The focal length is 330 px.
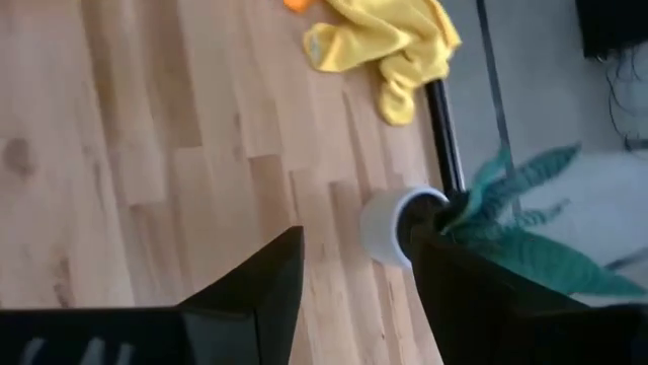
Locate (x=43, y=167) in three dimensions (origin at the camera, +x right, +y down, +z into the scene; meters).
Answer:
(-0.256, -0.013, 0.289)

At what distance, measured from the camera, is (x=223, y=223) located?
0.352 metres

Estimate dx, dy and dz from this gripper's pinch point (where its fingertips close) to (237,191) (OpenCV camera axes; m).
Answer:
(-0.113, -0.009, 0.252)

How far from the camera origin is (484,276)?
70 millimetres

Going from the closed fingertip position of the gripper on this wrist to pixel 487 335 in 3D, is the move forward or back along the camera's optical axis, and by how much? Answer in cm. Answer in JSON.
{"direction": "back", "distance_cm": 4.6}

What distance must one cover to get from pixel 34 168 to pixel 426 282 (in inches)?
13.80

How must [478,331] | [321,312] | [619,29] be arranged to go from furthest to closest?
[619,29] > [321,312] > [478,331]

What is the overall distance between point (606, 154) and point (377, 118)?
2729 millimetres

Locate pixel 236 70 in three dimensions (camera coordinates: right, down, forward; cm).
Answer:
(-10.6, -12.7, 37.0)

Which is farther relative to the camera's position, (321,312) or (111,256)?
(321,312)

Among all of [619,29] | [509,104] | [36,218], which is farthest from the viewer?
[619,29]

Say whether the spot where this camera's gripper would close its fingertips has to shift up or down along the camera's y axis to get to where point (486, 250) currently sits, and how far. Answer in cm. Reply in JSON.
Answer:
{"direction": "down", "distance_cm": 5.0}

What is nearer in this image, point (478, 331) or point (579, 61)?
point (478, 331)

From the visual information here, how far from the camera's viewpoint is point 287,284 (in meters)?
0.079

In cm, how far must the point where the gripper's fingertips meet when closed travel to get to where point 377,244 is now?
29.3

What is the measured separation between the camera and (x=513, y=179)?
312 mm

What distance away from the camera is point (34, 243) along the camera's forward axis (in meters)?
0.283

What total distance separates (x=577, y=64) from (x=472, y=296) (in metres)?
2.937

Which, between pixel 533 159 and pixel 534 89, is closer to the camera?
pixel 533 159

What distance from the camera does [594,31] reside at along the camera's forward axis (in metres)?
2.284

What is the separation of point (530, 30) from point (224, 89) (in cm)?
238.8

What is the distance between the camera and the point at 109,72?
0.317 meters

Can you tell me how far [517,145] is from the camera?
6.417 ft

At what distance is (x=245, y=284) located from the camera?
0.065 metres

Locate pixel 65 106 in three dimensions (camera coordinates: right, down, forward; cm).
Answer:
(-24.5, -7.0, 29.9)

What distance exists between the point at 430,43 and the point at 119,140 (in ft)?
1.223

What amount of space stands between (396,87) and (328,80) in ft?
0.295
